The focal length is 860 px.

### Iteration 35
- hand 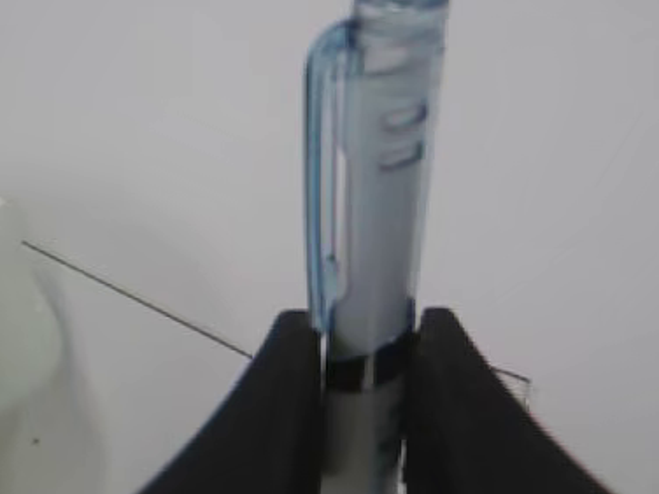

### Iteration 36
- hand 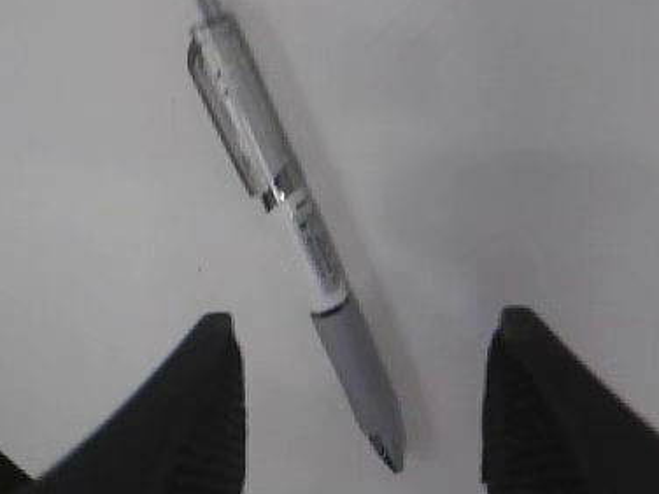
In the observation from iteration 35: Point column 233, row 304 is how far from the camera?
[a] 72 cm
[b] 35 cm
[b]

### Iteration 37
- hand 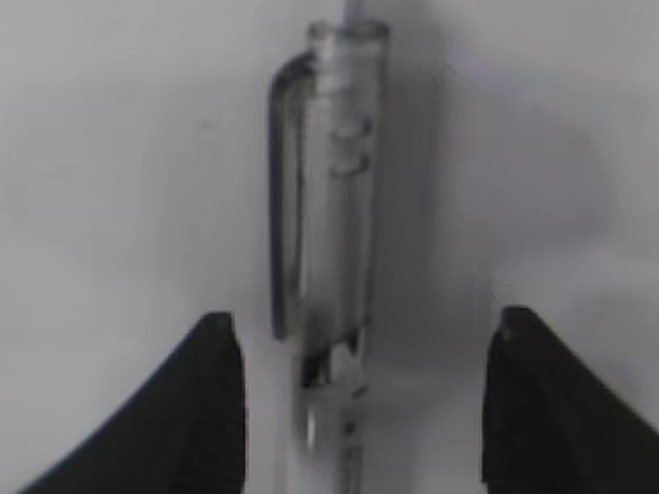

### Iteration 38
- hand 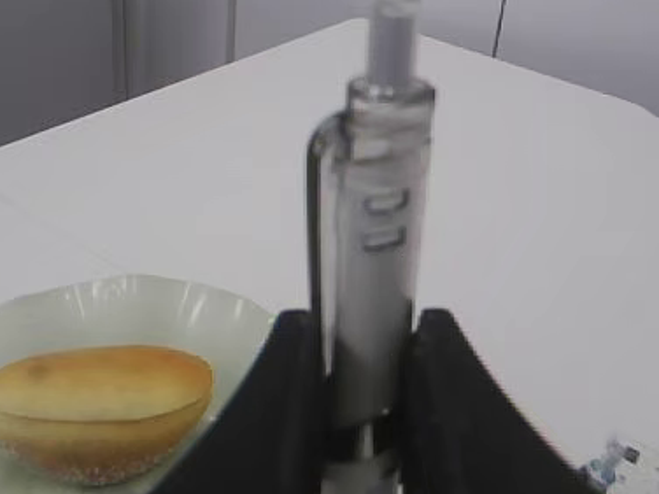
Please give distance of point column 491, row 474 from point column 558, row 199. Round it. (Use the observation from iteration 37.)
4 cm
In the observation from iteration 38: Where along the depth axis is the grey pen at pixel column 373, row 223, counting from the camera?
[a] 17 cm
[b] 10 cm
[b]

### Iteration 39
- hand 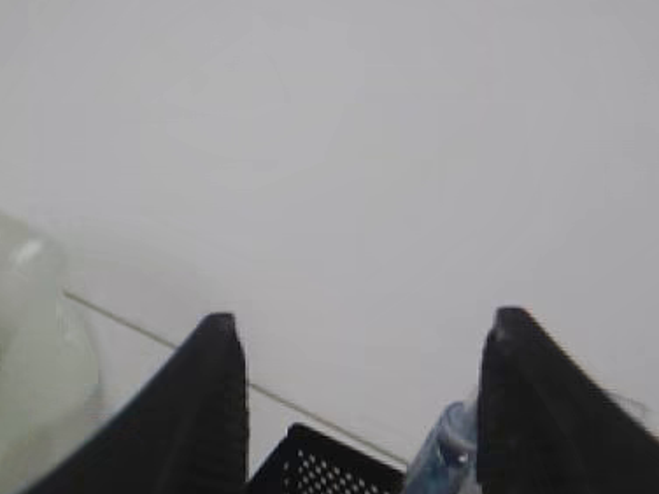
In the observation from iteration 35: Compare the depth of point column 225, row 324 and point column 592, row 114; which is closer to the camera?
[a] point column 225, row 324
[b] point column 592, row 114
[a]
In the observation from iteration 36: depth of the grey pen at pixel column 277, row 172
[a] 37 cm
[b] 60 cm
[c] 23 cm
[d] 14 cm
[c]

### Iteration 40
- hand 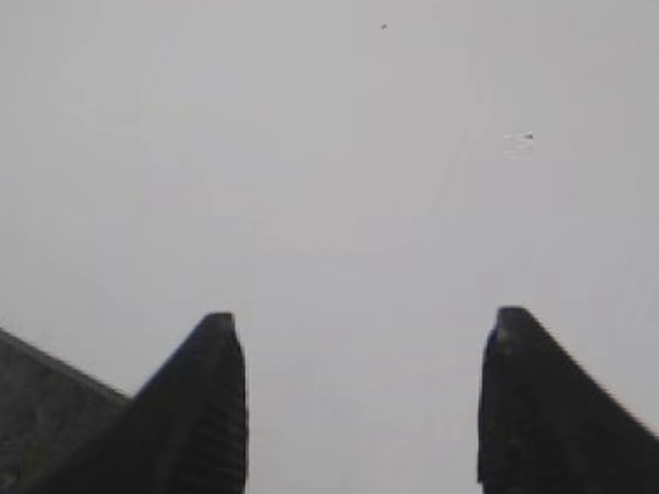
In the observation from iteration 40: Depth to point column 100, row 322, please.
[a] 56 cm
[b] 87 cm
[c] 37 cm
[c]
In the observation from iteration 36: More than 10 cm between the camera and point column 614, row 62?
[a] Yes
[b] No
[a]
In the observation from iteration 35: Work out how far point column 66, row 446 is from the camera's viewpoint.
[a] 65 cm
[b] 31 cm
[b]
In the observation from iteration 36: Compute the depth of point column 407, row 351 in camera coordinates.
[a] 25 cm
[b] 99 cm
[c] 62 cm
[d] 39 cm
[a]
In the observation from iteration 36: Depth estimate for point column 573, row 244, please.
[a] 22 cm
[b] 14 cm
[a]
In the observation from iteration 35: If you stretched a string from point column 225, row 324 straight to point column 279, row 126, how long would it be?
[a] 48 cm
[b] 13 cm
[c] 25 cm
[b]
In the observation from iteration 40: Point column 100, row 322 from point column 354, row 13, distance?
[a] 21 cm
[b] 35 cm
[a]
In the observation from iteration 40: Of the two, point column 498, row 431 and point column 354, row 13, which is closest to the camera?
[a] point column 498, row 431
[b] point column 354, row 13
[a]
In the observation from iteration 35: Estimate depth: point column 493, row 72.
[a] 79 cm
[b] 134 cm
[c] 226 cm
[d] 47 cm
[d]
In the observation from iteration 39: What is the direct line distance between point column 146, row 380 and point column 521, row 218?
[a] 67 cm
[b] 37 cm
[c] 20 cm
[c]
